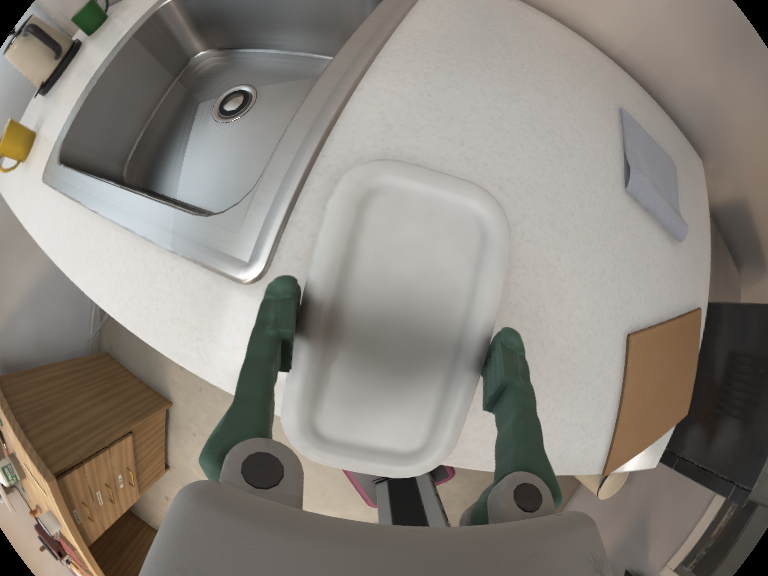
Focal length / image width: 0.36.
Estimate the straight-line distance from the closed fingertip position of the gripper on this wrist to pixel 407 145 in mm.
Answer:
149

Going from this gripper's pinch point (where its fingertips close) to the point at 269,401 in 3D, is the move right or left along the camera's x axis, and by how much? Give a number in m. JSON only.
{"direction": "left", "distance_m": 0.039}

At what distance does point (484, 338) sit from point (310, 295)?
8.8cm

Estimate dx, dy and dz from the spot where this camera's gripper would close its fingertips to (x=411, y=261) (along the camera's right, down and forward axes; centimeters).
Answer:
(0.7, -3.3, -0.2)

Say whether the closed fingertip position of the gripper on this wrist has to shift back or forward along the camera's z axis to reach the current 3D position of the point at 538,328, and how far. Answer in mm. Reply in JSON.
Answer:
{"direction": "forward", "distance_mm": 70}

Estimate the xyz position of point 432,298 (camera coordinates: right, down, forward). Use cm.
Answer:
(2.4, 0.5, 13.3)

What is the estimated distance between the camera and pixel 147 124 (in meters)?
0.339

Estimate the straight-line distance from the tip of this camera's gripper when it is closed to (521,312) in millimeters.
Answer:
126

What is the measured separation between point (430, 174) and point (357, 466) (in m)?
0.159

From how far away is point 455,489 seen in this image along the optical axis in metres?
1.121

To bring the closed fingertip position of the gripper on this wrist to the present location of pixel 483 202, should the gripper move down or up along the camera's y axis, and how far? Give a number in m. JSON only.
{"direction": "up", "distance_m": 0.064}

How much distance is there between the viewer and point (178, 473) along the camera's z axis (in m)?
1.024

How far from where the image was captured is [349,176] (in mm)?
126

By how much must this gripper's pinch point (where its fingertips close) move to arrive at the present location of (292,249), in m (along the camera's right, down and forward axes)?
(-0.074, -0.048, 0.058)

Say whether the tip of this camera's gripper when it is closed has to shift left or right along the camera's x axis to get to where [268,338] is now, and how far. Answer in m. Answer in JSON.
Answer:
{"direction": "left", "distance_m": 0.047}

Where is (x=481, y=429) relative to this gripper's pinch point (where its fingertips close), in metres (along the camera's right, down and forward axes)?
(0.076, 0.101, 0.066)

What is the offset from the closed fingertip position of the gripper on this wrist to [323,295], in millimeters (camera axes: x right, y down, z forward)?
(-35, -16, -9)

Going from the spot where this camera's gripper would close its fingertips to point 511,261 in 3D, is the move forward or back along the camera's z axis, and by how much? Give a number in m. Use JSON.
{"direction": "forward", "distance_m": 0.069}

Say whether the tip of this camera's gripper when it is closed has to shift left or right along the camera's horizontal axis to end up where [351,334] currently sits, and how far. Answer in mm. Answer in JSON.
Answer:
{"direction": "left", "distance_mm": 23}

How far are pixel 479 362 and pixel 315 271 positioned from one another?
9.3cm
